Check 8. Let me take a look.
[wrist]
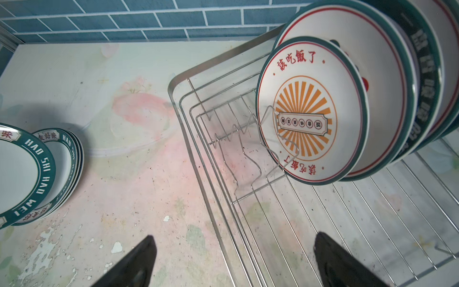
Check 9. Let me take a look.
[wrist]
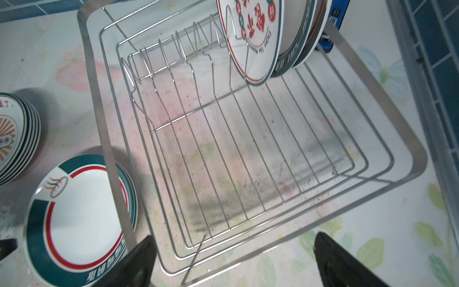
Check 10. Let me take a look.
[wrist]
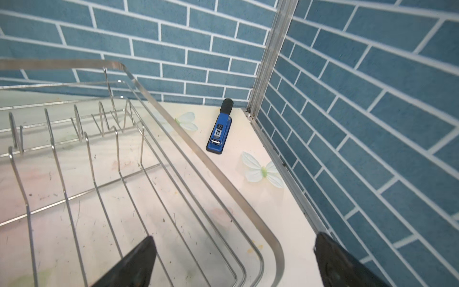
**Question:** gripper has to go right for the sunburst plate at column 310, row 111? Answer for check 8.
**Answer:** Yes.

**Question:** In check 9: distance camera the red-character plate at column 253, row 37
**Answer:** Approx. 0.241 m.

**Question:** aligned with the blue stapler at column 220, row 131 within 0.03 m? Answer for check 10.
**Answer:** No.

